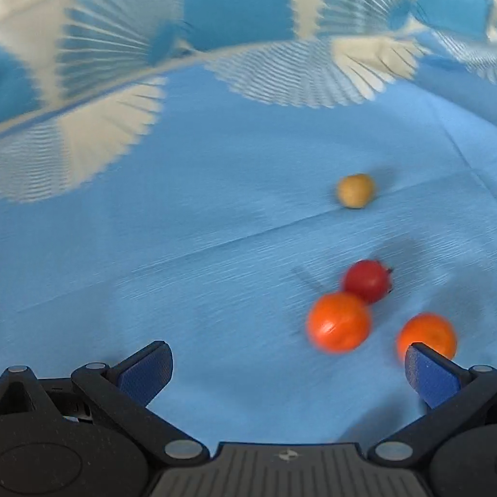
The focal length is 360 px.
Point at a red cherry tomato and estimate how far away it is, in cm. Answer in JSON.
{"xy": [366, 279], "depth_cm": 21.8}
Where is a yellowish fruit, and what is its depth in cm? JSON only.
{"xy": [355, 192], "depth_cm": 25.2}
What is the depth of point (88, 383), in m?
0.078
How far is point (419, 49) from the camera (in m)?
0.350
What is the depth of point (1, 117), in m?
0.275
